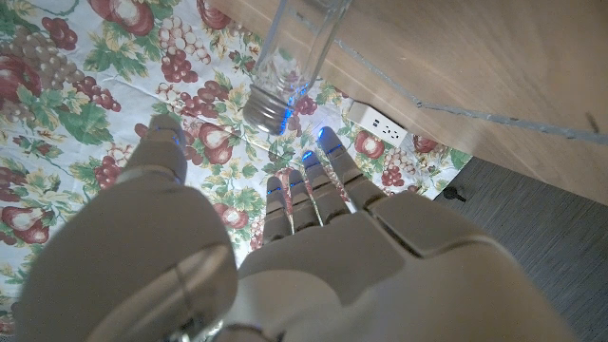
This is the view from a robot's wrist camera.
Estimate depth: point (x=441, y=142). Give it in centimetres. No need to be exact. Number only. 44
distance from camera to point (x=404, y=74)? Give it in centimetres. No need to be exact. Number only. 21
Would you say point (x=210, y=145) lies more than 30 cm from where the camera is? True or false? true
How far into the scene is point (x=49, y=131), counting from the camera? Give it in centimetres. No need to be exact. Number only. 40
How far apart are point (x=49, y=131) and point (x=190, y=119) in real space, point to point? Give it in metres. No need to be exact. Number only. 0.25
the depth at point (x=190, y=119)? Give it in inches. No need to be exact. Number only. 18
